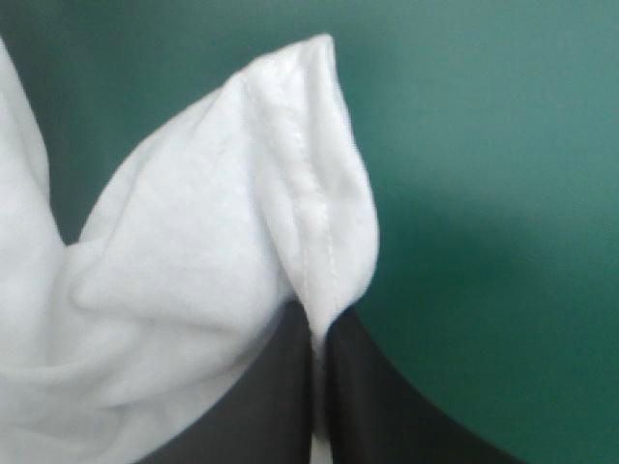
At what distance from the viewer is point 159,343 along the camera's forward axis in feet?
0.388

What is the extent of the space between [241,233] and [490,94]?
6.2 centimetres

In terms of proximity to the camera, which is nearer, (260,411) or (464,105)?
(260,411)

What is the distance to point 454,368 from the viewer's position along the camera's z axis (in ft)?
0.396

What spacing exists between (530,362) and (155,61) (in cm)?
11.2

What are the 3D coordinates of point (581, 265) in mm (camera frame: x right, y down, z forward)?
(63, 13, 111)

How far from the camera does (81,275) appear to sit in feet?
0.377

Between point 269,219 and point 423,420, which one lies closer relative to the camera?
point 423,420

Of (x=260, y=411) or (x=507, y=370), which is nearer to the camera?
(x=260, y=411)

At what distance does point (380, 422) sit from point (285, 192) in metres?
0.053

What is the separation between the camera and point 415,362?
0.120m

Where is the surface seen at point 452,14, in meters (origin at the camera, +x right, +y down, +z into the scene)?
(0.028, -0.038, 0.094)

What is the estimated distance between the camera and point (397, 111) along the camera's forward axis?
99 millimetres

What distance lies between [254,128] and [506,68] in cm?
5.3

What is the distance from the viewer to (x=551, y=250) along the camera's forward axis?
0.362 feet

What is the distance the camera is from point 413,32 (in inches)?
3.74

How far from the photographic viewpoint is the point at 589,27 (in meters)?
0.093

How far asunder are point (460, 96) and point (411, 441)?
6.7cm

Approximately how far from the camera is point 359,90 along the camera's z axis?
0.099 m

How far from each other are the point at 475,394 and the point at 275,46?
9.8 centimetres

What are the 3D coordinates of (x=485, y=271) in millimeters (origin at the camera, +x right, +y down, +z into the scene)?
(41, 14, 112)
